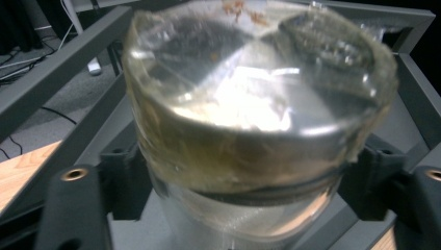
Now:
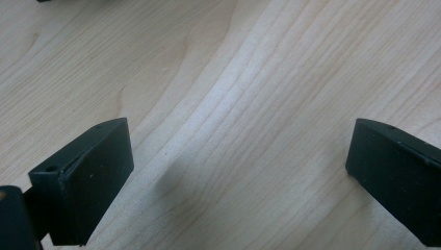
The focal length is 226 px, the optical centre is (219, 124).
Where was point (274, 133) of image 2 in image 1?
out of view
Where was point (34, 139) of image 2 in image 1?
out of view
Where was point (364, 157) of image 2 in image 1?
on the gripper
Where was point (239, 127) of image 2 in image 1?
out of view
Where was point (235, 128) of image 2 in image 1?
out of view
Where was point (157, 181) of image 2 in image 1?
out of view
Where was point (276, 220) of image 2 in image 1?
out of view
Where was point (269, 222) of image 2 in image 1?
out of view
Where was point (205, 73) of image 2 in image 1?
out of view
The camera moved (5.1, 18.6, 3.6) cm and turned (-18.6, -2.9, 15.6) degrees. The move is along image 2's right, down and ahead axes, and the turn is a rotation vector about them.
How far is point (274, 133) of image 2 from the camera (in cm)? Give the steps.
Same point in image 1: out of view, so can't triangulate
Depth ≈ 14.3 cm
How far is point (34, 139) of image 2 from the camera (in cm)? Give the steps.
Same point in image 1: out of view, so can't triangulate
Depth ≈ 17.0 cm
